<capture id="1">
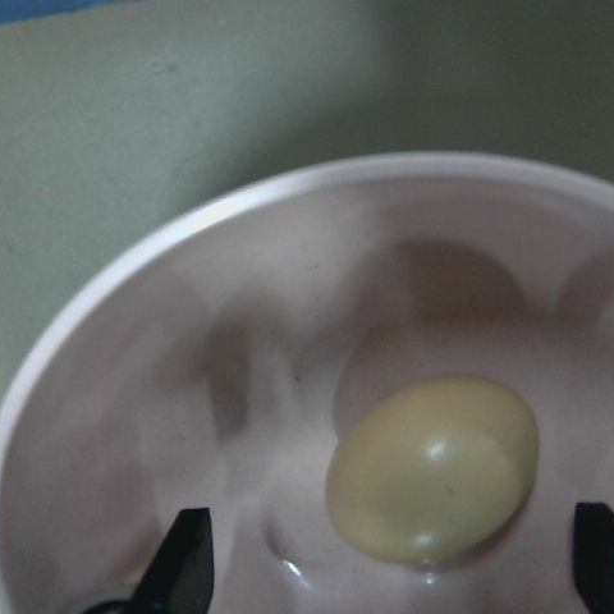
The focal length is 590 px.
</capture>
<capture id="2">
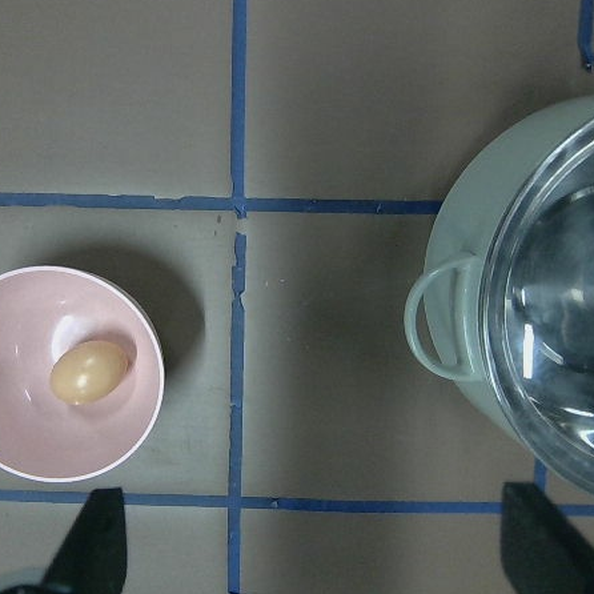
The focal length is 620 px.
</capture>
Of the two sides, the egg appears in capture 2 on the left.
